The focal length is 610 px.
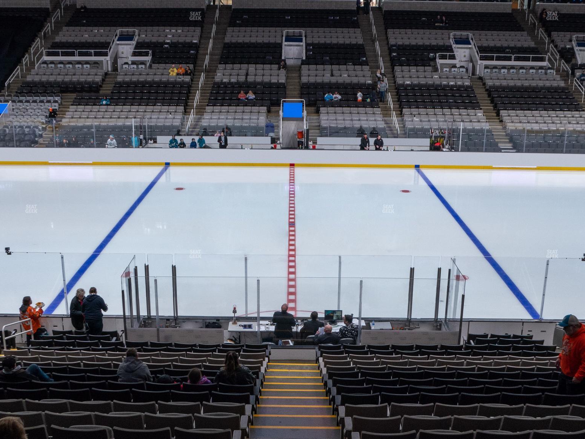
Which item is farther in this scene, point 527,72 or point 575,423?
point 527,72

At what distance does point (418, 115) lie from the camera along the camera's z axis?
24224 mm

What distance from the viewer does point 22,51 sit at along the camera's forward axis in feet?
101

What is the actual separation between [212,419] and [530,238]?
11.4 m

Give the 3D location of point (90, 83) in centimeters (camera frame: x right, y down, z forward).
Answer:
(-934, -628, 2791)

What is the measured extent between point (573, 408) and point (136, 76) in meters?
26.8

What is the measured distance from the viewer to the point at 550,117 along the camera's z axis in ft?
79.2

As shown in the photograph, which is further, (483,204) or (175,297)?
(483,204)

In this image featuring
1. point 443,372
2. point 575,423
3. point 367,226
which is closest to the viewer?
point 575,423

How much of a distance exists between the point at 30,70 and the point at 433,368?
94.6 feet

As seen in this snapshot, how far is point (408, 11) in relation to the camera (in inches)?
1389

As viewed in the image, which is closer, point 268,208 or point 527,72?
point 268,208

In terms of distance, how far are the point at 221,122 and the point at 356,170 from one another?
5.52 metres

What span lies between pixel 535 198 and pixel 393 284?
1071 centimetres

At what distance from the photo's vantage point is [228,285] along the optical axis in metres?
9.20

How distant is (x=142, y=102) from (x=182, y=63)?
495 centimetres

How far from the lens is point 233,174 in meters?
21.1

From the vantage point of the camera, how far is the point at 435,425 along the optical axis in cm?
442

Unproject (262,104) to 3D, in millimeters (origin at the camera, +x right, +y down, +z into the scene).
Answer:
(-1295, -4911, 25926)

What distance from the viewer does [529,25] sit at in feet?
115

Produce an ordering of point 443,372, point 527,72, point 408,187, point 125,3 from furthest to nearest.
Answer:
point 125,3
point 527,72
point 408,187
point 443,372

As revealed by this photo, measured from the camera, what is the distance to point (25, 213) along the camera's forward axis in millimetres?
15548

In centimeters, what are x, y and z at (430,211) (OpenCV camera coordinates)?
(372, -22, 1632)
